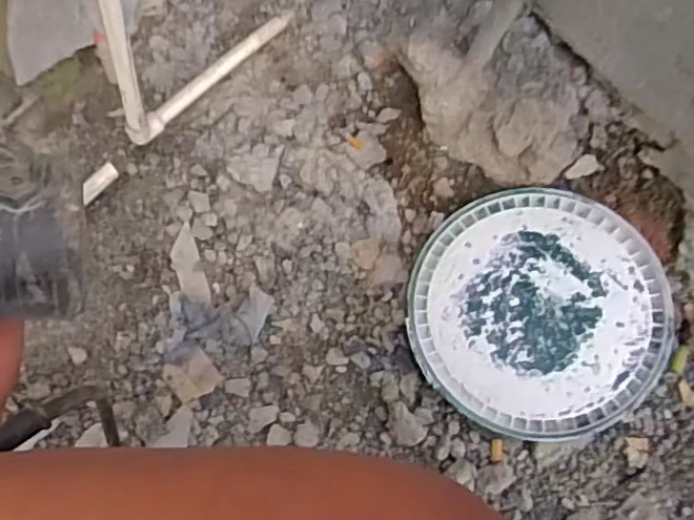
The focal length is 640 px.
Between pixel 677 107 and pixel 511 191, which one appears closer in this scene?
pixel 677 107

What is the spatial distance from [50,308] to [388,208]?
1.908 ft

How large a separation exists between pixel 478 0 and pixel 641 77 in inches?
7.96

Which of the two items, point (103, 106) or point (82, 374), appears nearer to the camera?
point (82, 374)

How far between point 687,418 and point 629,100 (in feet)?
1.217

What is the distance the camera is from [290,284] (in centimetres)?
81.9

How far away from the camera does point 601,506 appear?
74.9 cm

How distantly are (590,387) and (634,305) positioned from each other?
110 millimetres

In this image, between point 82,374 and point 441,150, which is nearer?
point 82,374

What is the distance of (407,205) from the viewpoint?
2.763 feet

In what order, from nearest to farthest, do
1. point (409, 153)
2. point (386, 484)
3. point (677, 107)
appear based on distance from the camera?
point (386, 484), point (677, 107), point (409, 153)

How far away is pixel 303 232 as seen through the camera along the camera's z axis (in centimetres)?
84.2

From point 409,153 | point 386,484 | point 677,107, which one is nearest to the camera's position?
point 386,484

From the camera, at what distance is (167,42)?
0.848 m

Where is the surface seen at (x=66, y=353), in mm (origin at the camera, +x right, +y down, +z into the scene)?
(-350, 116, 760)

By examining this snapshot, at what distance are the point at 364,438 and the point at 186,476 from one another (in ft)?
2.015

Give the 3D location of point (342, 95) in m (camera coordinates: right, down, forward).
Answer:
(-0.009, -0.214, 0.851)

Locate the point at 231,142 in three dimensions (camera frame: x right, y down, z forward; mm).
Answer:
(-158, -159, 864)

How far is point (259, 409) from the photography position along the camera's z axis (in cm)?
76.6

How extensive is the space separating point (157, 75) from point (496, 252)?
0.500 metres

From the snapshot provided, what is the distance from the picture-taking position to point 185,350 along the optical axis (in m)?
0.763

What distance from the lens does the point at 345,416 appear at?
30.33 inches

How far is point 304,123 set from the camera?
847 millimetres
